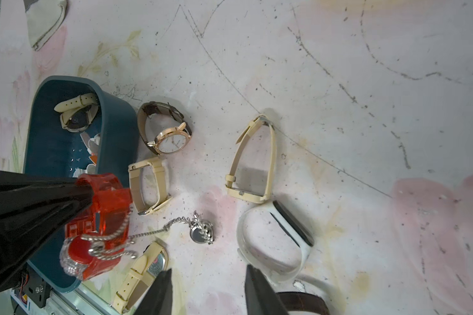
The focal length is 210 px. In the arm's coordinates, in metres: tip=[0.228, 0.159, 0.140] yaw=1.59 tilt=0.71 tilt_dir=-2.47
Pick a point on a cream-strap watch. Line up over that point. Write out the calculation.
Cream-strap watch: at (261, 120)
Spot straight below the gripper: (267, 226)
Gap right in the image: about -0.001 m
Gap up in the image: about 0.094 m
Image right, in the arm's axes = (cos(yaw), sin(yaw)) = (cos(1.59), sin(1.59)) = (-0.019, 1.000)
Image up, in the arm's axes = (-sin(yaw), cos(yaw)) = (-1.000, -0.019)
Move = gap right * image right + gap up * image up = -0.001 * (-0.019, 1.000) + 0.094 * (-1.000, -0.019) = (-0.094, -0.003) m
Goal = tip + move = (0.228, 0.159) + (-0.094, -0.003) = (0.134, 0.156) m
Length of the move = sqrt((-0.094)^2 + (-0.003)^2) = 0.094 m
Lined up before the move (within 0.02 m)? 0.094 >= 0.02, so no
